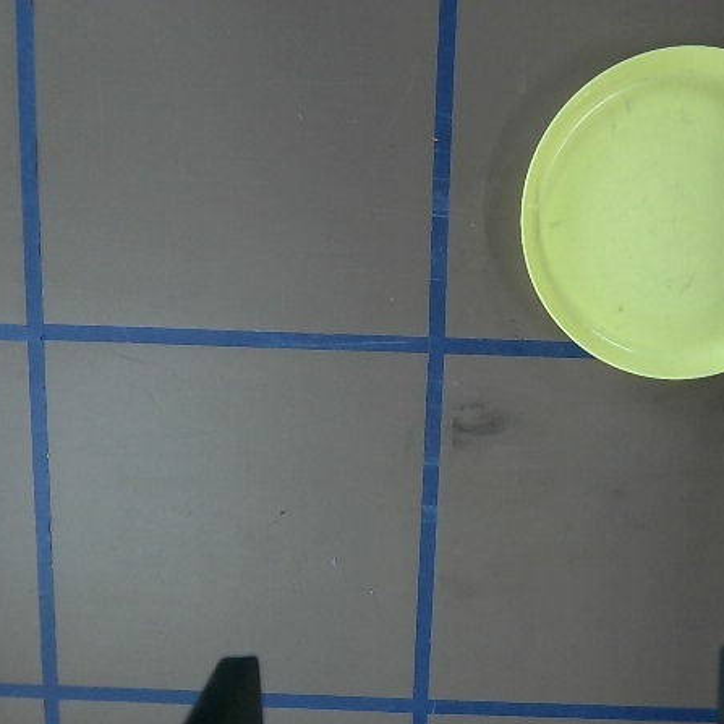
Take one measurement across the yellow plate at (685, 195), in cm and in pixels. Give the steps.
Real size: about 18.5 cm
Opposite edges: (684, 47), (684, 376)
Apparent size = 376 - 47 = 329 px
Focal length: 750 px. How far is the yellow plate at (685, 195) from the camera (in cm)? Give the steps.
Distance = focal length * real size / apparent size = 750 * 18.5 / 329 = 42.2 cm
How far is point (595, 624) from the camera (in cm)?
48.6
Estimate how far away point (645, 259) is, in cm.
44.4
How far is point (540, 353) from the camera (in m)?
0.457
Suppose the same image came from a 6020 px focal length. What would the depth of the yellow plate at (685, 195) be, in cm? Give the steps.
Distance = focal length * real size / apparent size = 6020 * 18.5 / 329 = 338.5 cm
